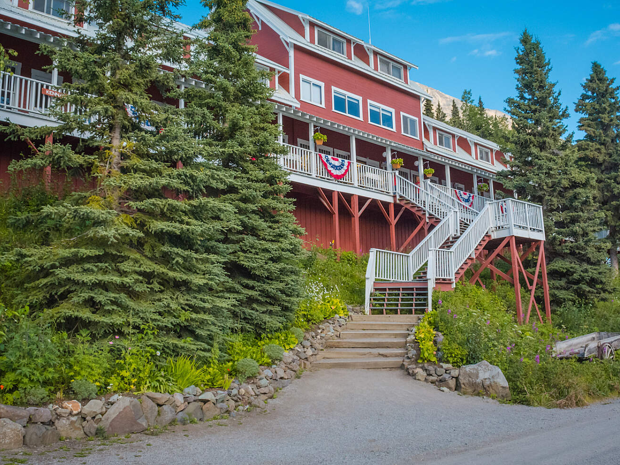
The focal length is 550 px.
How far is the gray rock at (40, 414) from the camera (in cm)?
697.7
